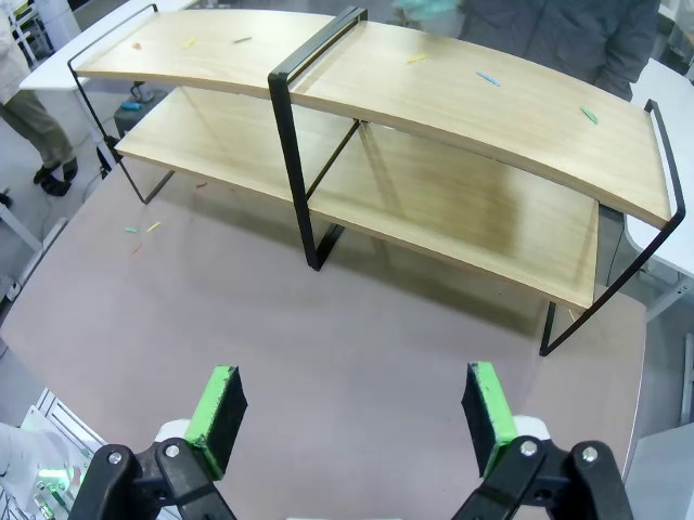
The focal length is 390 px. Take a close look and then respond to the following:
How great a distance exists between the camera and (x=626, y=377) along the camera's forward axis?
20.39 inches

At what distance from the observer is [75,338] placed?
0.597 meters

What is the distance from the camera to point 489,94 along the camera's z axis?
13.88 inches

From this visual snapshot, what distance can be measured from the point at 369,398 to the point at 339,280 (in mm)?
198

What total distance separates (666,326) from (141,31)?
206.2 centimetres

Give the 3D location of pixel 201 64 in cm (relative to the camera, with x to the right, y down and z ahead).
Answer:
(-17.8, -24.6, 40.9)

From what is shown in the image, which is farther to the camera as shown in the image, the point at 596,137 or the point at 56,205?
the point at 56,205

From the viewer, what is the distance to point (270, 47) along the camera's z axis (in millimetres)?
418

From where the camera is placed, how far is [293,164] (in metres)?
0.444

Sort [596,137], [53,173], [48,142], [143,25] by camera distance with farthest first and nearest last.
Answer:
[53,173]
[48,142]
[143,25]
[596,137]

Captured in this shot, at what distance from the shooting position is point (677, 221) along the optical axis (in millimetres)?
256

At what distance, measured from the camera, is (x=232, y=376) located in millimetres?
125

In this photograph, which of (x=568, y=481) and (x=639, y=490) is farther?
(x=639, y=490)

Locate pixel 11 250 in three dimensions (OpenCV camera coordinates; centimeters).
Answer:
(-211.4, -10.4, 181.1)

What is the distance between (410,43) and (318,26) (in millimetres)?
127

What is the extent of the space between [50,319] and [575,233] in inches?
36.43

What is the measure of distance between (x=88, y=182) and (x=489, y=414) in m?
2.619

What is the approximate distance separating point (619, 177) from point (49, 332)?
0.914 metres

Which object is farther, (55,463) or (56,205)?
(56,205)

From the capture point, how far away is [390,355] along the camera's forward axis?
570 millimetres

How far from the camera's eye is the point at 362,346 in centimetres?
58.1

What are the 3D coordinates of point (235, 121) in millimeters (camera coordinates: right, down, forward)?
(-192, -250, 624)

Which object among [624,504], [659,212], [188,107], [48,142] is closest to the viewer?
[624,504]
